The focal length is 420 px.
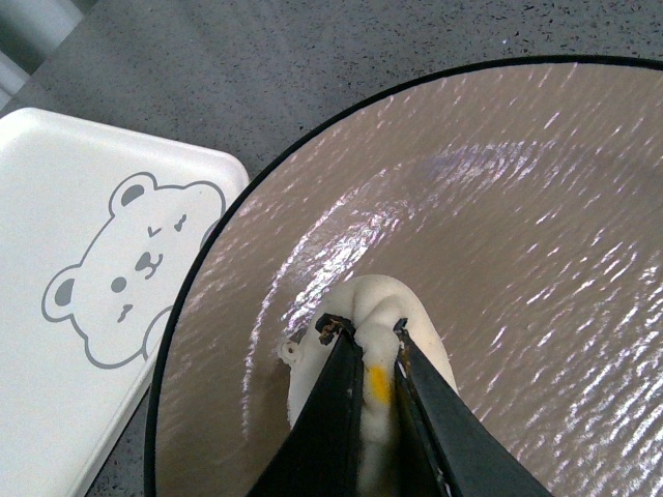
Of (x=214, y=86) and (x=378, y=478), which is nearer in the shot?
(x=378, y=478)

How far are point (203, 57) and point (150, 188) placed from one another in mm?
123

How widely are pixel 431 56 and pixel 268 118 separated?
0.102 m

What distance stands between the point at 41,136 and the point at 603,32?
0.397 m

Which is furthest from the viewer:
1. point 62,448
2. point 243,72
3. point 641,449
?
point 243,72

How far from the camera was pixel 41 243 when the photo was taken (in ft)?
0.898

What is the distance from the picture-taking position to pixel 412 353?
0.270ft

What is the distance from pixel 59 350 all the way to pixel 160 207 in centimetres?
9.6

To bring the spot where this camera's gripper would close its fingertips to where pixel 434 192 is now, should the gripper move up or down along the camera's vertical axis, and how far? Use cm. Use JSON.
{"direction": "up", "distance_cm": 4.6}

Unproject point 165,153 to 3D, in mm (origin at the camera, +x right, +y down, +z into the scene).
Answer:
(-107, -65, 265)

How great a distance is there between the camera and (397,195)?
164mm

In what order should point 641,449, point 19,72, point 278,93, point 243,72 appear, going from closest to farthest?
1. point 641,449
2. point 278,93
3. point 243,72
4. point 19,72

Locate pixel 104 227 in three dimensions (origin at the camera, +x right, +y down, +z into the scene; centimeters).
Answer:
(-14.3, -1.7, 25.9)

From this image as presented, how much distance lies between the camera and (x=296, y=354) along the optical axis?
0.413 ft

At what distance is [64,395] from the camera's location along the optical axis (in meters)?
0.208

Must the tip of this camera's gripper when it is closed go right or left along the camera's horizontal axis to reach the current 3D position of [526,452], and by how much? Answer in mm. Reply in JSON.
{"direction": "right", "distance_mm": 47}

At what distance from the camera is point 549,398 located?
121mm

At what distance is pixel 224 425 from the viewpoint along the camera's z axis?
13.5 cm

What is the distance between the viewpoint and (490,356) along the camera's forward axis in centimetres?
13.2

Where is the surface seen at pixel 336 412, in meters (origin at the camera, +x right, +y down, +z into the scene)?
(0.001, 0.026, 0.068)

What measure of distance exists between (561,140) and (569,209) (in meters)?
0.025

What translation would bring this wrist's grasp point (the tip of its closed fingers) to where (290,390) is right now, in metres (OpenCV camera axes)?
(-0.020, 0.017, 0.014)

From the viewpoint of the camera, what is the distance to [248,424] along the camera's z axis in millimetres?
138

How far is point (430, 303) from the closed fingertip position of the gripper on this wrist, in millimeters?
53

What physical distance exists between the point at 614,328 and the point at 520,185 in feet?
0.188

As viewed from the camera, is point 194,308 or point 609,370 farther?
point 194,308
